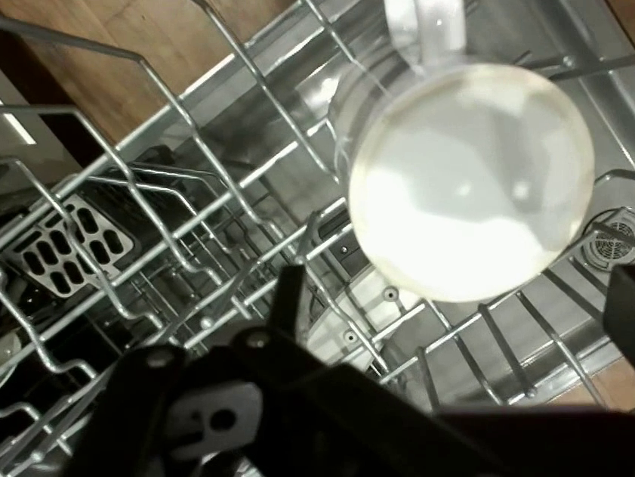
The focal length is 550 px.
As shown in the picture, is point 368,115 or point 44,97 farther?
point 44,97

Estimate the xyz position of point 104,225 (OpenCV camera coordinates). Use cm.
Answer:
(-18.0, -1.1, 48.3)

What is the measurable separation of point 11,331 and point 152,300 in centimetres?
18.4

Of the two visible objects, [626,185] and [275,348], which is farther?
[626,185]

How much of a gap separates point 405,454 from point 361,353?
24.8 cm

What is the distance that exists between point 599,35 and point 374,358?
483 mm

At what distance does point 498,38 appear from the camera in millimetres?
628

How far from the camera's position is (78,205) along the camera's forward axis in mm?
472

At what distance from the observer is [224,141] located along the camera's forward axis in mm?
687

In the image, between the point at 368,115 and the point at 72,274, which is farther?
the point at 72,274

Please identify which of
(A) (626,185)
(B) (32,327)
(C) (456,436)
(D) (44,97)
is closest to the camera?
(C) (456,436)

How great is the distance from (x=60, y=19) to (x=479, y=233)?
87.6 cm

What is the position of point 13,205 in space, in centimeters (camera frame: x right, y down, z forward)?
(-33.2, -3.6, 63.2)

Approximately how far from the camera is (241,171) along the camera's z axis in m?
0.695

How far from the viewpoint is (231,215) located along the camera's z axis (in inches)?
27.70

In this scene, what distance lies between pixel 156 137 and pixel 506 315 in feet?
1.565

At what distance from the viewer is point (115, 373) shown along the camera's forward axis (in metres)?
0.108

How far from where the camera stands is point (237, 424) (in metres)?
0.117

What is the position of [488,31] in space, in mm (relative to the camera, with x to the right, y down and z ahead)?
(198, -240, 626)

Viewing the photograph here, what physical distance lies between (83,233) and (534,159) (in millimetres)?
412

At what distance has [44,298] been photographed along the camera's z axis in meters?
0.521

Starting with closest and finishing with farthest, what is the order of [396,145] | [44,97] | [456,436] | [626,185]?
[456,436] < [396,145] < [626,185] < [44,97]

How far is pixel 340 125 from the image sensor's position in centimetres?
21.2
